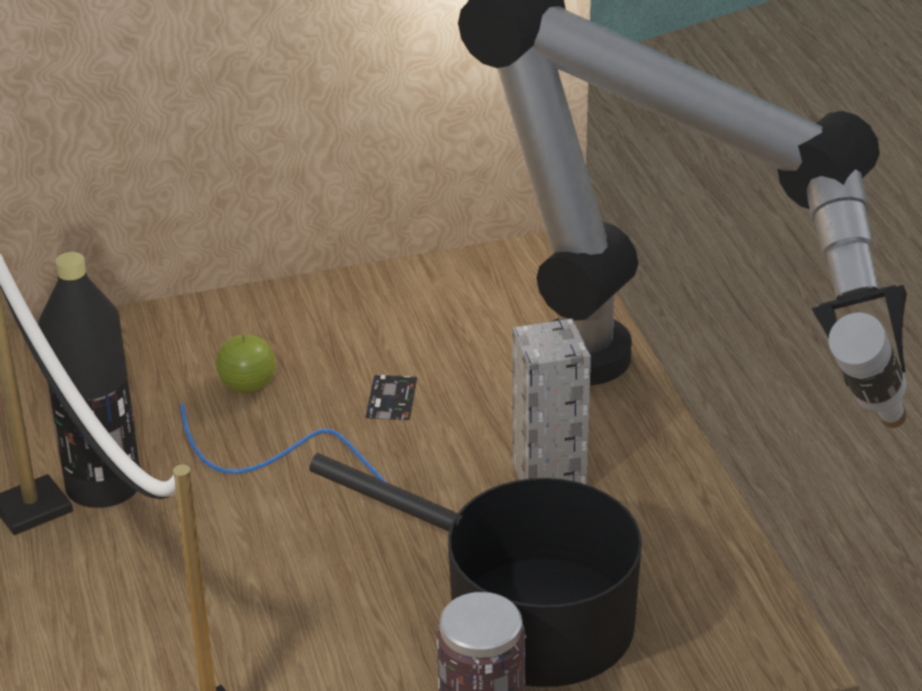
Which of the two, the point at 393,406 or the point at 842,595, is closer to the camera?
the point at 393,406

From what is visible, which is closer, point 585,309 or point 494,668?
point 494,668

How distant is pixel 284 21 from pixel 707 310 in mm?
1865

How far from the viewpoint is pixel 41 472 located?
7.952ft

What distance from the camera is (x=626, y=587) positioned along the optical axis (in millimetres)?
2106

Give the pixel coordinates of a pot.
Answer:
(537,563)

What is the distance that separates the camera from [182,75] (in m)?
2.532

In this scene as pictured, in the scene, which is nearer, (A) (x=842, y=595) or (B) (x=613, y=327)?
(B) (x=613, y=327)

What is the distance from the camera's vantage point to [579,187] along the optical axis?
7.991 ft

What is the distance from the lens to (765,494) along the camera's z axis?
375.8 cm

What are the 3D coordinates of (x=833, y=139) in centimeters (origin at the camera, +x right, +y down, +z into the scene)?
(43.3, -24.0, 242.1)

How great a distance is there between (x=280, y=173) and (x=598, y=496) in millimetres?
692

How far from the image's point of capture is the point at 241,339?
99.11 inches

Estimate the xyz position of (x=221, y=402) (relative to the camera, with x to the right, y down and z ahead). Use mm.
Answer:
(-290, 69, 2527)

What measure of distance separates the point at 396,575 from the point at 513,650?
0.295 meters

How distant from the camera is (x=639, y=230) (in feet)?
14.644

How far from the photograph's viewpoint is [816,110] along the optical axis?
486.8cm

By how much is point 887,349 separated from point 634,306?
2.003 metres
